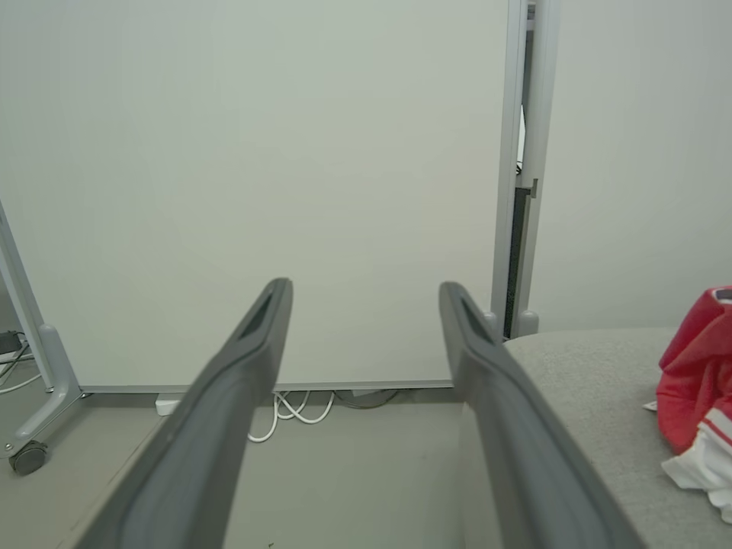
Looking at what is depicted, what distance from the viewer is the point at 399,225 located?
2.293 ft

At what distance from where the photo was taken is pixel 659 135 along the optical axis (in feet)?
2.014

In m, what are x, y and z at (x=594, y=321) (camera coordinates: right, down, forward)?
(0.465, 0.096, 0.755)

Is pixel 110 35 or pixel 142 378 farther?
pixel 142 378

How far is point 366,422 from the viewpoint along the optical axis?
83.0 centimetres

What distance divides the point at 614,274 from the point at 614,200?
0.482 feet

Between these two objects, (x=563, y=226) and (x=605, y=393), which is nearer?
(x=605, y=393)

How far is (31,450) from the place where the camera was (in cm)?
73.4

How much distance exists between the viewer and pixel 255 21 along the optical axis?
1.915 ft

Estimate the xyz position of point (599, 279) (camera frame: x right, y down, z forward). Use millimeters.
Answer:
(456, 10, 722)

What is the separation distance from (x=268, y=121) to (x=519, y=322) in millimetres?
613

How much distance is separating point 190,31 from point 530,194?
63.5cm

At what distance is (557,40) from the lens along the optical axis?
571 millimetres

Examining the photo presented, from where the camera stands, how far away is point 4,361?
1.103 meters

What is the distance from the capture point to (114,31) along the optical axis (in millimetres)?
596

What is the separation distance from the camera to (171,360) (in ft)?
2.750

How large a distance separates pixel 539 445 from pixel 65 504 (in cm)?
93.1

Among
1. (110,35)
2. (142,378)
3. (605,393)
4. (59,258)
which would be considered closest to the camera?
(605,393)

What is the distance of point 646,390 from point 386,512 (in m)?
0.473

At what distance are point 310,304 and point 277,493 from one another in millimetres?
353

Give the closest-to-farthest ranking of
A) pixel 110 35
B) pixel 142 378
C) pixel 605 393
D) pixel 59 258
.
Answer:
pixel 605 393 → pixel 110 35 → pixel 59 258 → pixel 142 378

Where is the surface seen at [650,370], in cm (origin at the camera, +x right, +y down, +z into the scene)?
(28.7, 9.8, 37.0)

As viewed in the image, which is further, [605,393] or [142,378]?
[142,378]
